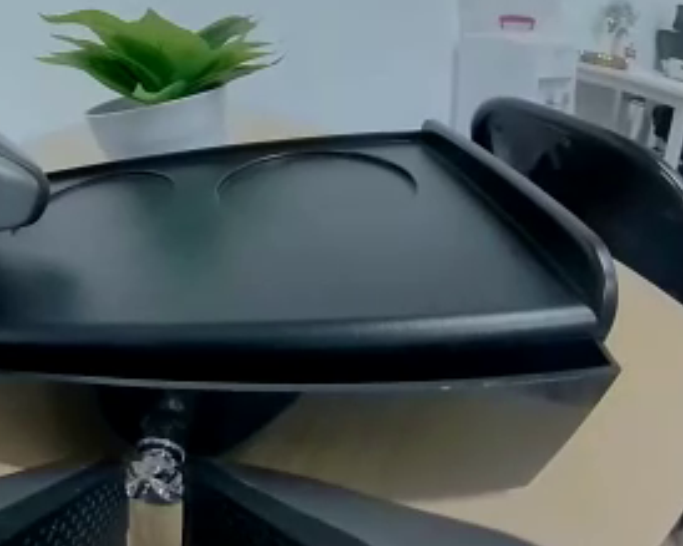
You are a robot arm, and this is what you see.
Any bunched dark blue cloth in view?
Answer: No
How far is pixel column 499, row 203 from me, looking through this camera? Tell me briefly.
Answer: Maybe 5.8 in.
